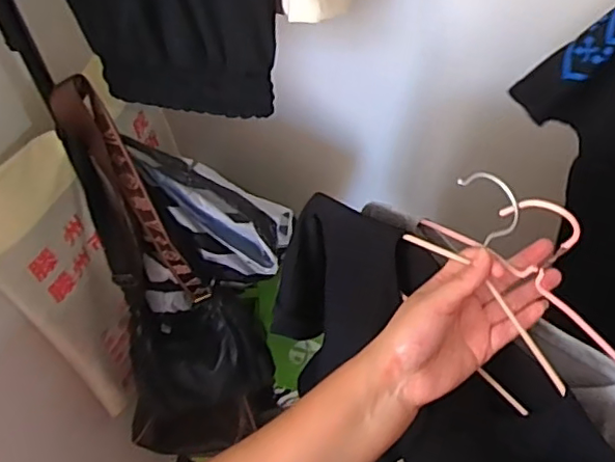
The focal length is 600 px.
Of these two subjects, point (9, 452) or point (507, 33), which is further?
point (9, 452)

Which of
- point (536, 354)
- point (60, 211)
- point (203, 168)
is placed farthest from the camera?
point (203, 168)

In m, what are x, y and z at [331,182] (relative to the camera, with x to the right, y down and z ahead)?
(0.047, -0.093, 1.138)

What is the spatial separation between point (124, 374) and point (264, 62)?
0.608m

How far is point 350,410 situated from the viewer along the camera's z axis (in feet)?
1.443

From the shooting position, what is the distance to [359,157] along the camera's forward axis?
1093 mm

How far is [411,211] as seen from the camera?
1077mm

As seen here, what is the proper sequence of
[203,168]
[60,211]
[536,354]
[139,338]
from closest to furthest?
[536,354]
[60,211]
[203,168]
[139,338]

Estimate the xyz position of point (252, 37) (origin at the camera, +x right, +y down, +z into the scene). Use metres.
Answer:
(-0.050, -0.180, 0.564)

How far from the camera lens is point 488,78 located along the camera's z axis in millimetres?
832

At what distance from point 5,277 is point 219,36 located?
0.378 metres

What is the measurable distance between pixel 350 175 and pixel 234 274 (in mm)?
297

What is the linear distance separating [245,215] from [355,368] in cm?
41.7

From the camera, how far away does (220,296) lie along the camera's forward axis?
3.169 ft

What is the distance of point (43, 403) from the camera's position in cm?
88.6

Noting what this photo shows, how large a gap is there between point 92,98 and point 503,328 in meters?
0.510

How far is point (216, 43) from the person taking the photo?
578mm

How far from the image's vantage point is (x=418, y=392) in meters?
0.438

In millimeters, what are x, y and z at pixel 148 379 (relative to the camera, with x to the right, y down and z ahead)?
(-254, 240, 1008)

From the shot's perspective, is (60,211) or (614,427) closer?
(614,427)

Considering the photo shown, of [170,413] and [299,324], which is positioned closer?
[299,324]

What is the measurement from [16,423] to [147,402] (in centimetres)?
22.1

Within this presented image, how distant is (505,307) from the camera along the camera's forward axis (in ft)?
1.500
